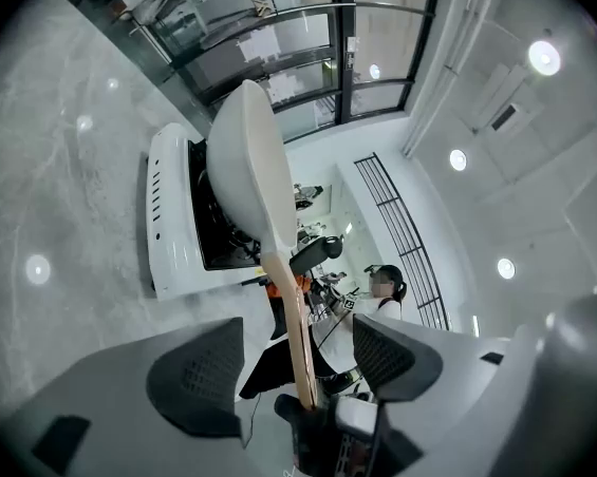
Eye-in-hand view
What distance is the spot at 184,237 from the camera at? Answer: Roughly 16.0 centimeters.
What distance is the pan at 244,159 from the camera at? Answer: Roughly 14.5 centimeters.
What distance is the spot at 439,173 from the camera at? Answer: Roughly 324.7 centimeters.
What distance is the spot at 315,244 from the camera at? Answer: Roughly 108.7 centimeters.
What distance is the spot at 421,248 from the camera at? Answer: Roughly 341.8 centimeters.
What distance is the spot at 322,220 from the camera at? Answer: Roughly 708.4 centimeters.
